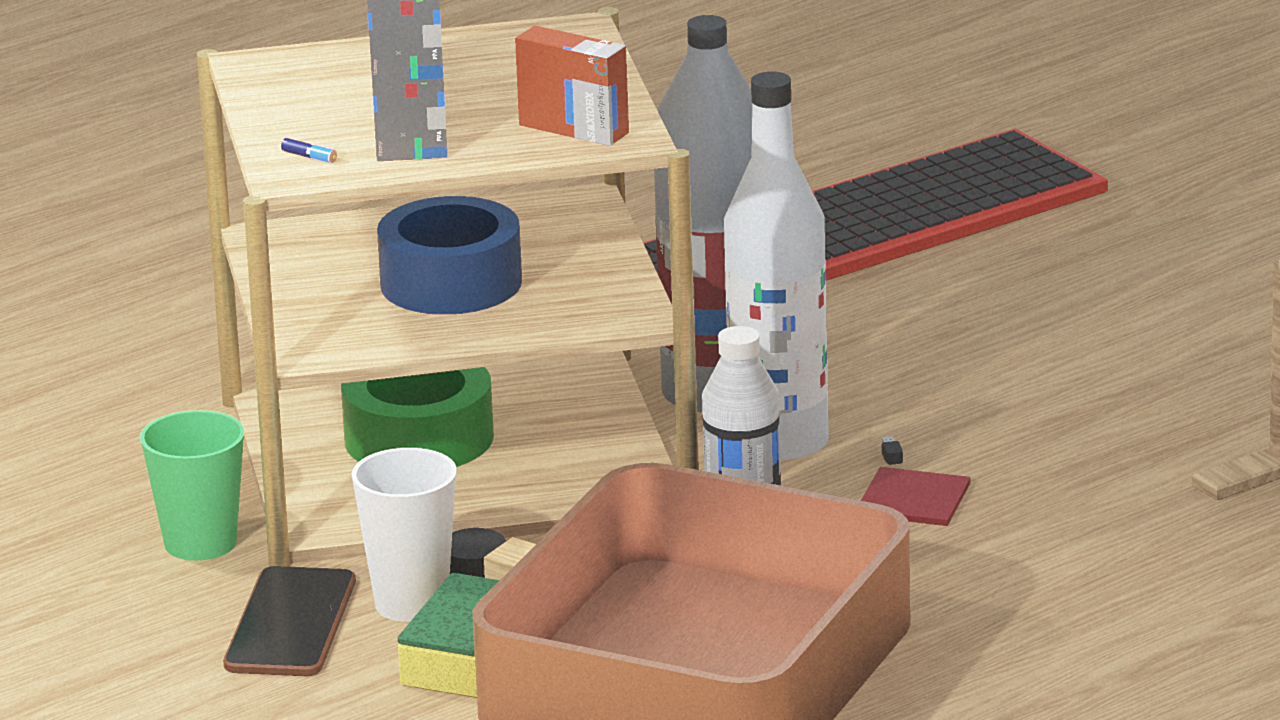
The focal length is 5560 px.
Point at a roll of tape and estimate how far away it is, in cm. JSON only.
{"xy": [420, 414], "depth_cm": 420.9}
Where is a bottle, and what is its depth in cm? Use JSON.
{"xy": [741, 412], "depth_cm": 408.0}
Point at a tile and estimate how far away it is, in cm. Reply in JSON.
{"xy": [918, 494], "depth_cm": 418.1}
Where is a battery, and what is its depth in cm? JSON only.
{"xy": [308, 150], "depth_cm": 404.6}
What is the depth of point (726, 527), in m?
4.068
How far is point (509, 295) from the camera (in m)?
4.162
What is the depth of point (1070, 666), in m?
3.953
